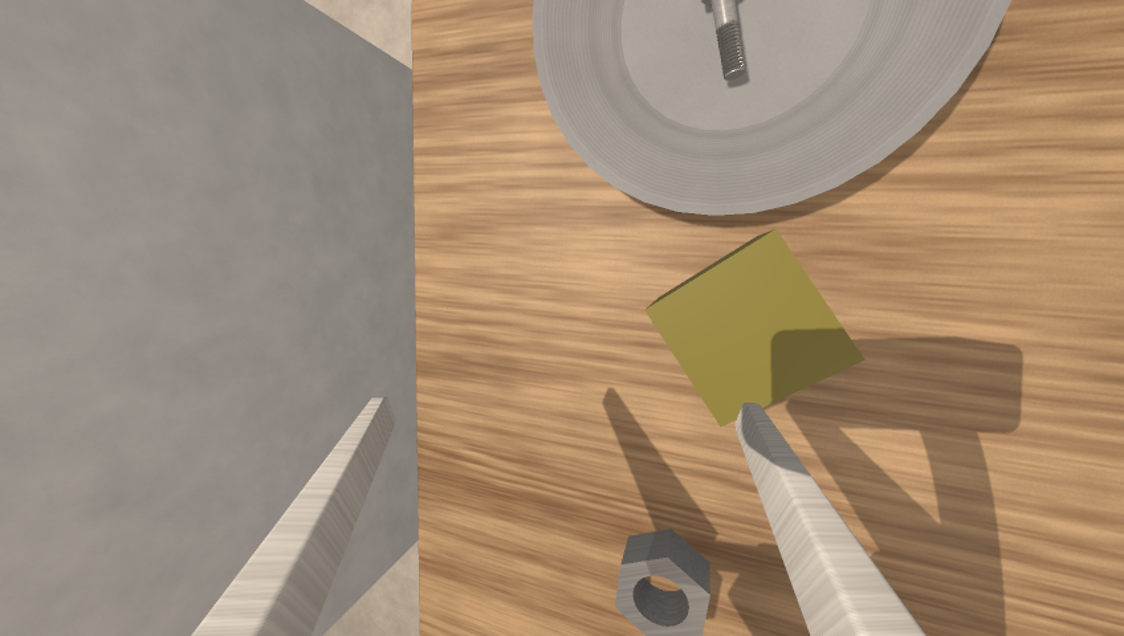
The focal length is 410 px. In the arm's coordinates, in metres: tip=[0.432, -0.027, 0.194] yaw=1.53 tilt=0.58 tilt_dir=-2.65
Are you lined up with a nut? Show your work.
Nut: at (656, 602)
Going straight down, the gripper lands at: (632, 335)
Error right in the image ~ 0.018 m
Error up in the image ~ -0.126 m
Image right, in the arm's axes = (cos(yaw), sin(yaw)) = (cos(1.53), sin(1.53)) = (0.041, 0.999)
Image up, in the arm's axes = (-sin(yaw), cos(yaw)) = (-0.999, 0.041)
Move = error right * image right + error up * image up = 0.018 * (0.041, 0.999) + (-0.126) * (-0.999, 0.041) = (0.127, 0.013) m
Goal = tip + move = (0.432, -0.027) + (0.127, 0.013) = (0.559, -0.014) m
Distance to move = sqrt(0.127**2 + 0.013**2) = 0.128 m
Lined up (within 0.02 m)? 0.128 >= 0.02, so no
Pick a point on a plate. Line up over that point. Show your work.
Plate: at (764, 119)
Going straight down, the gripper lands at: (632, 335)
Error right in the image ~ 0.047 m
Error up in the image ~ 0.089 m
Image right, in the arm's axes = (cos(yaw), sin(yaw)) = (cos(1.53), sin(1.53)) = (0.041, 0.999)
Image up, in the arm's axes = (-sin(yaw), cos(yaw)) = (-0.999, 0.041)
Move = error right * image right + error up * image up = 0.047 * (0.041, 0.999) + 0.089 * (-0.999, 0.041) = (-0.087, 0.051) m
Goal = tip + move = (0.432, -0.027) + (-0.087, 0.051) = (0.345, 0.024) m
Distance to move = sqrt((-0.087)**2 + 0.051**2) = 0.101 m
Lined up before the move (within 0.02 m)? 0.101 >= 0.02, so no
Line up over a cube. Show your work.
Cube: at (752, 329)
Going straight down, the gripper lands at: (632, 335)
Error right in the image ~ 0.045 m
Error up in the image ~ 0.014 m
Image right, in the arm's axes = (cos(yaw), sin(yaw)) = (cos(1.53), sin(1.53)) = (0.041, 0.999)
Image up, in the arm's axes = (-sin(yaw), cos(yaw)) = (-0.999, 0.041)
Move = error right * image right + error up * image up = 0.045 * (0.041, 0.999) + 0.014 * (-0.999, 0.041) = (-0.012, 0.046) m
Goal = tip + move = (0.432, -0.027) + (-0.012, 0.046) = (0.420, 0.019) m
Distance to move = sqrt((-0.012)**2 + 0.046**2) = 0.048 m
Lined up before the move (within 0.02 m)? 0.048 >= 0.02, so no
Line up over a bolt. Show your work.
Bolt: at (728, 37)
Going straight down, the gripper lands at: (632, 335)
Error right in the image ~ 0.032 m
Error up in the image ~ 0.114 m
Image right, in the arm's axes = (cos(yaw), sin(yaw)) = (cos(1.53), sin(1.53)) = (0.041, 0.999)
Image up, in the arm's axes = (-sin(yaw), cos(yaw)) = (-0.999, 0.041)
Move = error right * image right + error up * image up = 0.032 * (0.041, 0.999) + 0.114 * (-0.999, 0.041) = (-0.113, 0.037) m
Goal = tip + move = (0.432, -0.027) + (-0.113, 0.037) = (0.319, 0.010) m
Distance to move = sqrt((-0.113)**2 + 0.037**2) = 0.119 m
Lined up before the move (within 0.02 m)? 0.119 >= 0.02, so no
